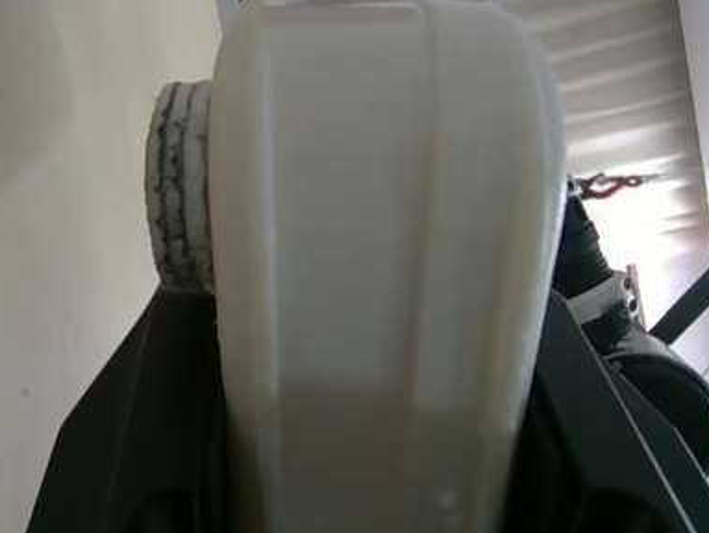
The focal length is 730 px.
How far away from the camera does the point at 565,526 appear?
58mm

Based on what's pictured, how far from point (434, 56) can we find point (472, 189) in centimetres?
1.0

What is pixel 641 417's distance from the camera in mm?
64

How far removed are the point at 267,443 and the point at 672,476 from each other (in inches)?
1.26

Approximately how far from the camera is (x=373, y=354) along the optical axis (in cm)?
5.7

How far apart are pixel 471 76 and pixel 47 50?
0.691 ft

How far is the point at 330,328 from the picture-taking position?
56mm

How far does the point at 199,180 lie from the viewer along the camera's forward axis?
0.062 m

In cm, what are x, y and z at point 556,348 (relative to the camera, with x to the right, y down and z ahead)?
(1.8, 0.7, 6.7)

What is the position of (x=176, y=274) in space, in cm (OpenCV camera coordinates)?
(-1.6, 0.1, 6.6)

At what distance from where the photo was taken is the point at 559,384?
0.064 metres

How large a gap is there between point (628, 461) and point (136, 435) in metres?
0.038

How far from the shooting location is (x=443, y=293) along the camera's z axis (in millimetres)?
56

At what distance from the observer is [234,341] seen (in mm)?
57

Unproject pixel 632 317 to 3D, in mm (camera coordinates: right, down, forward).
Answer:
(124, 22, 341)

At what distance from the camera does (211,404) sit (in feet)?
0.193

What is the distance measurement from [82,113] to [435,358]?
8.84 inches
